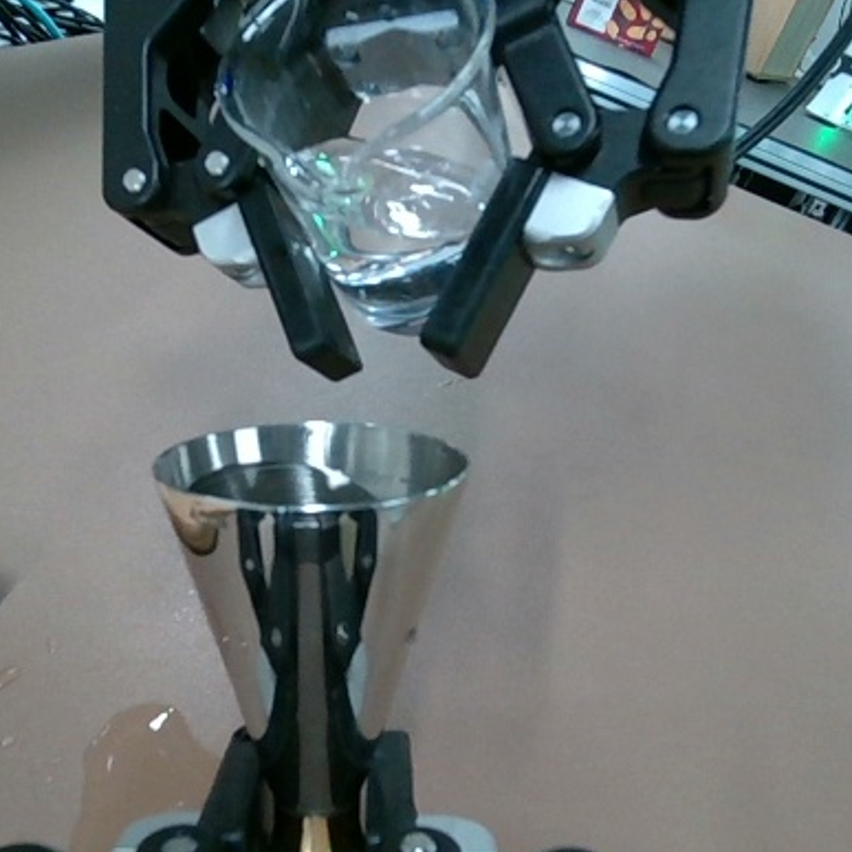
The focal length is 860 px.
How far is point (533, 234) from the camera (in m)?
0.167
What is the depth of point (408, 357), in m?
0.443
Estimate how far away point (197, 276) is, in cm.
44.1
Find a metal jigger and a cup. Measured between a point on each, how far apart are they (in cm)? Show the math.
Metal jigger: at (309, 525), depth ≈ 11.1 cm
Cup: at (357, 80), depth ≈ 17.5 cm
Difference across the image ≈ 8.7 cm
Depth difference = 17.5 − 11.1 = 6.4 cm
Distance = √(difference across the image² + depth difference²) = √(8.7² + 6.4²) = 10.8 cm
